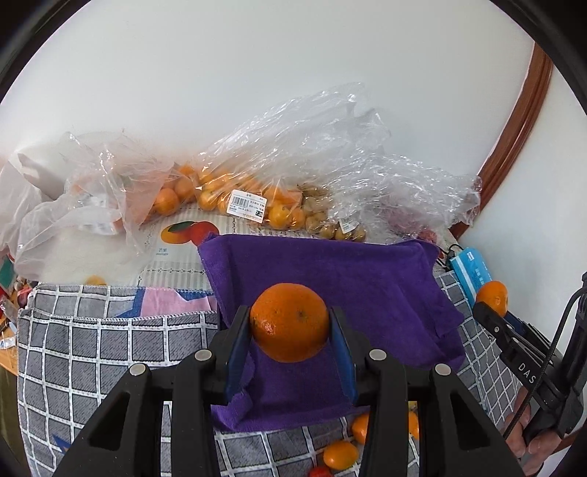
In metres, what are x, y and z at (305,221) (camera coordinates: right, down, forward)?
(0.024, -0.051, 0.342)

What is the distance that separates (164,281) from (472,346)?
1.623 ft

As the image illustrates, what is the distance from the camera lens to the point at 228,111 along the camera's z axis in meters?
0.289

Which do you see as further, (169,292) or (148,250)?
(148,250)

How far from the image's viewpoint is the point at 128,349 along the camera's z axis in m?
0.173

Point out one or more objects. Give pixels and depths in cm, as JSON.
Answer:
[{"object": "orange mandarin", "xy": [290, 322], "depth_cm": 9.8}]

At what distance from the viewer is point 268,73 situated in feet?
0.827

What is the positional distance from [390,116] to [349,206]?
20.6 centimetres

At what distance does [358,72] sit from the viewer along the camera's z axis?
0.263 metres

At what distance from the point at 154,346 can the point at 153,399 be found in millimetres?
163

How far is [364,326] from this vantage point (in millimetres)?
266

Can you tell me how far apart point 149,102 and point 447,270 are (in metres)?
0.630

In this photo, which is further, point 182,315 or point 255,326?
point 182,315

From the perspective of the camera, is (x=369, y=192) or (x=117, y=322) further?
(x=369, y=192)

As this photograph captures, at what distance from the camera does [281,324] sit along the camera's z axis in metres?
0.097

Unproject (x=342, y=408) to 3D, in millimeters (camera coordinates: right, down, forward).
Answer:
(48, 140, 168)

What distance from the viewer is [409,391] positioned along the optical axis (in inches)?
2.36

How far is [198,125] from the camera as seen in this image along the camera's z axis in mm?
294
